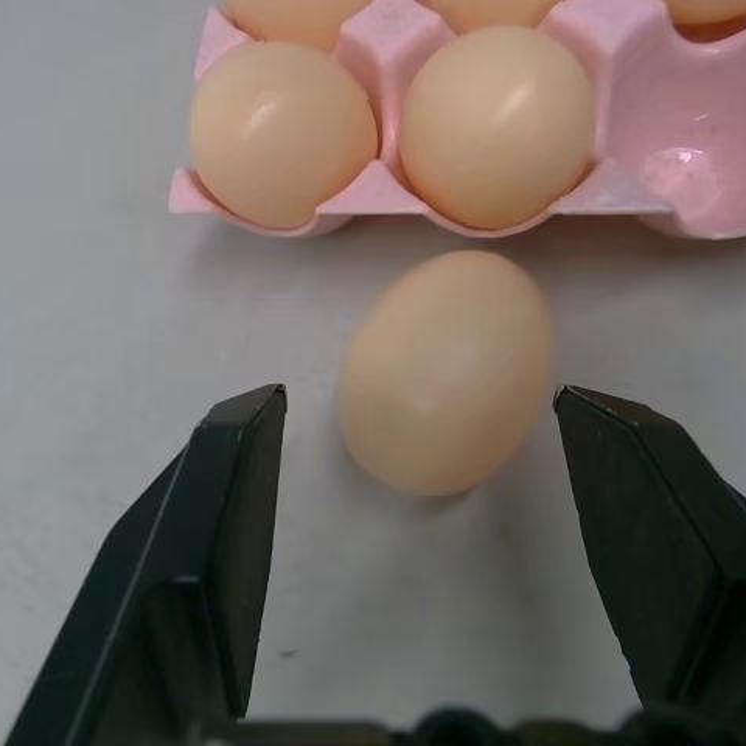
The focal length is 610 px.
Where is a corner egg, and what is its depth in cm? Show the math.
Position in the image: (282, 120)
Opposite edges: (211, 194), (340, 66)
Size in pixels = √((340 - 211)² + (194 - 66)²) = 182 px
True size ≈ 3.7 cm
Depth = focal length · true size / size in pixels = 610 · 3.7 / 182 = 12.4 cm
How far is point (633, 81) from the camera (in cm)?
12.3
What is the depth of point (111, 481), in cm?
13.3
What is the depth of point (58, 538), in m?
0.13
